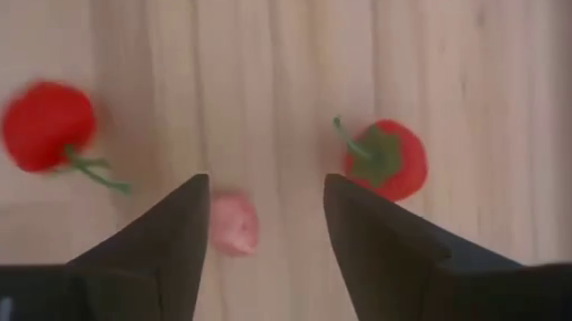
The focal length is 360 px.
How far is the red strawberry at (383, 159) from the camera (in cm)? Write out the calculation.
True span ≈ 3.8 cm
Edge pixels: (344, 158), (426, 162)
Apparent span = √((426 - 344)² + (162 - 158)²) = 82 px
Distance = focal length · true span / apparent span = 360 · 3.8 / 82 = 16.7 cm
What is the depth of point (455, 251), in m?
0.061
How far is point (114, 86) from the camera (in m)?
0.179
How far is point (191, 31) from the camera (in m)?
0.183
